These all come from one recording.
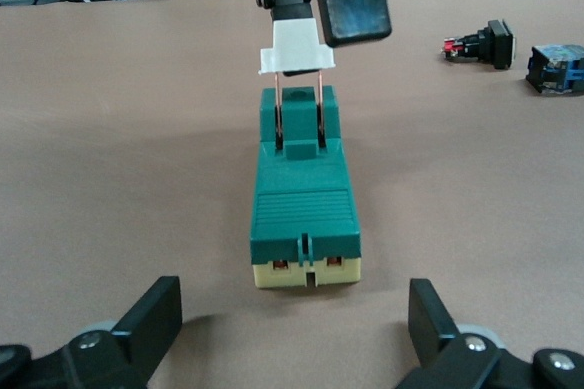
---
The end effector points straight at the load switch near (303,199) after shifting 0.4cm to the right and 4.2cm up.
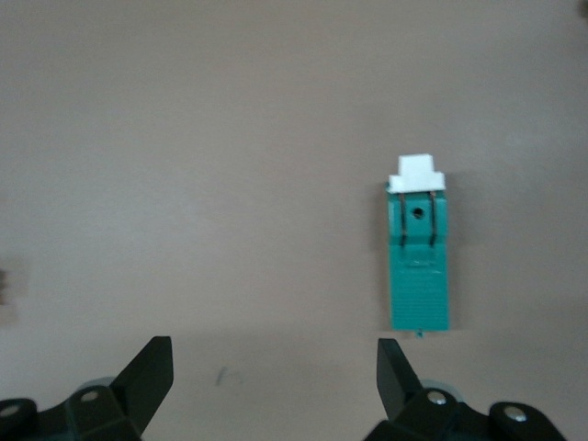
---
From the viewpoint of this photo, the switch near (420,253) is 27.8cm away.
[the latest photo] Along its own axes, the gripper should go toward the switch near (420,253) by 10.7cm to the right and 3.0cm up.
